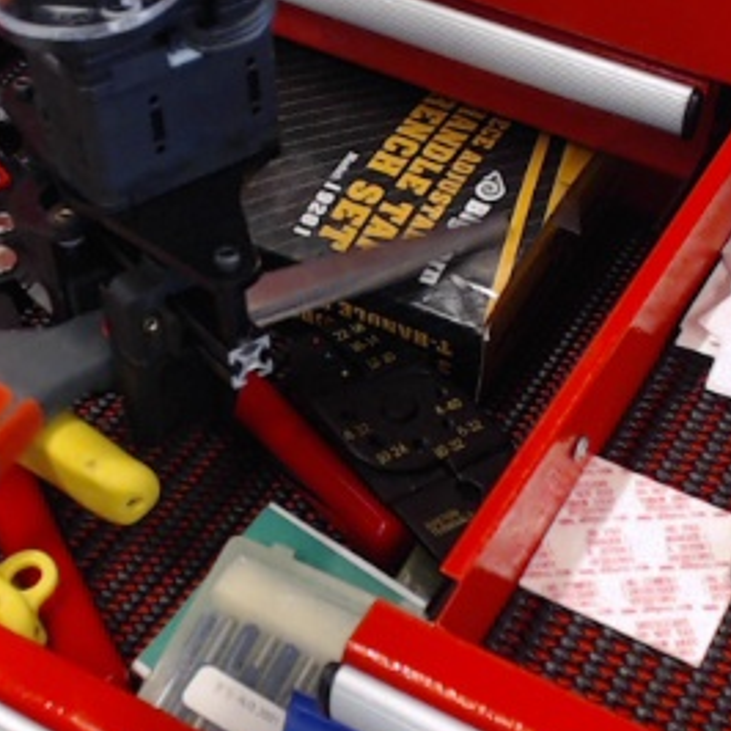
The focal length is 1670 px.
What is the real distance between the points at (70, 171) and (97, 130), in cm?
2.1
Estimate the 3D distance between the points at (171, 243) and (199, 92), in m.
0.03
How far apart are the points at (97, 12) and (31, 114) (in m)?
0.07
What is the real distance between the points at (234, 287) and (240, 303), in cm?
0.8
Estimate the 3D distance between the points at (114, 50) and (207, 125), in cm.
3.1
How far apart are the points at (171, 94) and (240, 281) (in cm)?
4.4
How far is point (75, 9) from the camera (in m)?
0.33
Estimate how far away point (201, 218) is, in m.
0.35
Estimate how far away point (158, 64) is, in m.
0.34
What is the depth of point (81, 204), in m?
0.35
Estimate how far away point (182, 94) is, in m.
0.35
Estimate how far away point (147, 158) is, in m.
0.35
